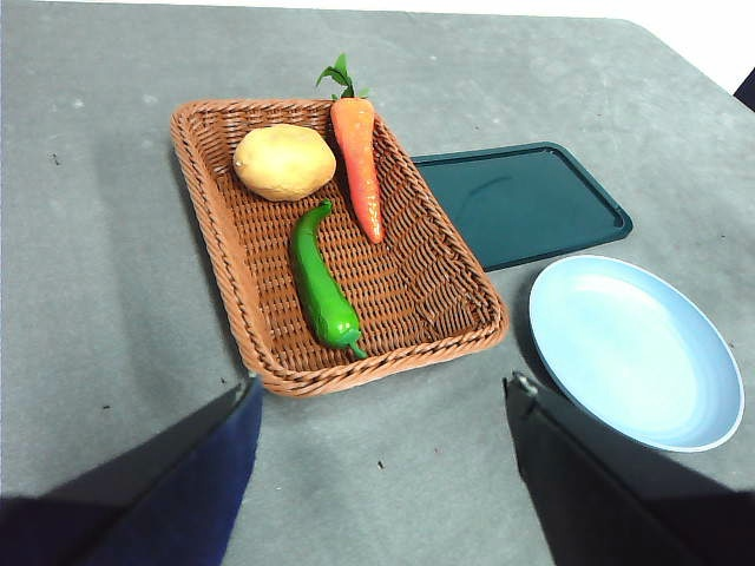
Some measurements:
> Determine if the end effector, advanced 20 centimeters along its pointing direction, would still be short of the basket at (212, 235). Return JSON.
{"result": true}
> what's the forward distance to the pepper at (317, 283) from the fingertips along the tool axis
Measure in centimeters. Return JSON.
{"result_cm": 25.9}
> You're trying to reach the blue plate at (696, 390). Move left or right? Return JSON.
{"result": "right"}
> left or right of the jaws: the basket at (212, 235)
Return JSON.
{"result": "left"}
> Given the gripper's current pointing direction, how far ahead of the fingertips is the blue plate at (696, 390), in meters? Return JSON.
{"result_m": 0.294}
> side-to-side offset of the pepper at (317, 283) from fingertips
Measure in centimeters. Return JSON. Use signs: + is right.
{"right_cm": -5.1}
